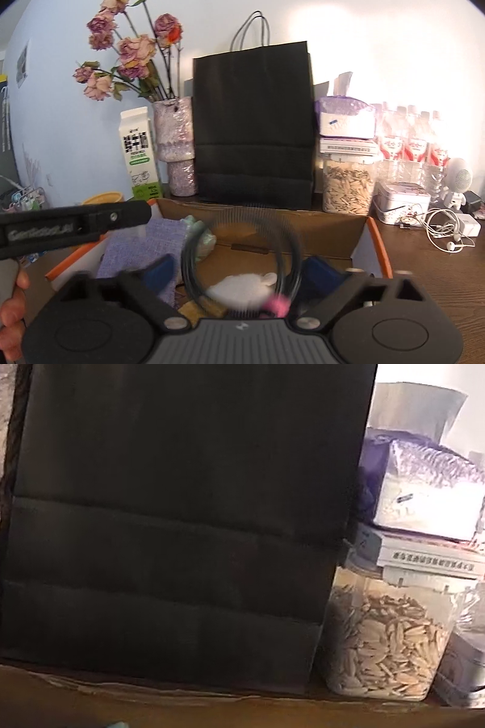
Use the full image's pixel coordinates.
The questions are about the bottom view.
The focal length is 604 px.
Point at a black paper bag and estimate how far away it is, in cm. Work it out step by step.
Location: (190, 466)
Edge pixels: (21, 444), (353, 503)
Size in pixels = √((353 - 21)² + (503 - 444)²) = 337 px
Actual size ≈ 25.7 cm
Distance from the camera = focal length · actual size / size in pixels = 604 · 25.7 / 337 = 46.1 cm
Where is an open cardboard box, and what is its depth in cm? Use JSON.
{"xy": [239, 712], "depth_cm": 32.6}
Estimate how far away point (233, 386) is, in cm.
43.1
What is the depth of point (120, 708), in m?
0.312
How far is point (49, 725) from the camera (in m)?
0.309
